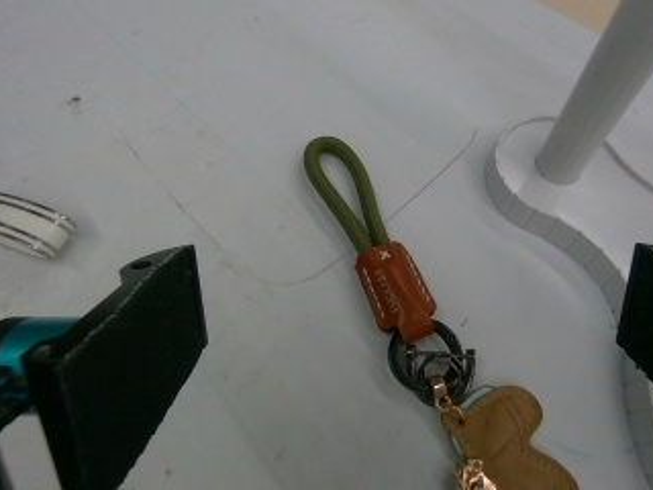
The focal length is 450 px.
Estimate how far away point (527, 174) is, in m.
0.195
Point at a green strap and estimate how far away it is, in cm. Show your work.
Pixel: (329, 145)
Opposite edges: (327, 206), (368, 179)
Size in the image = sqrt((368 - 327)**2 + (206 - 179)**2) = 49 px
Real size ~ 2.3 cm
Depth = focal length * real size / size in the image = 450 * 2.3 / 49 = 21.1 cm
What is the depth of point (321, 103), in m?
0.232
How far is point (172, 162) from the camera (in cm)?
21.3
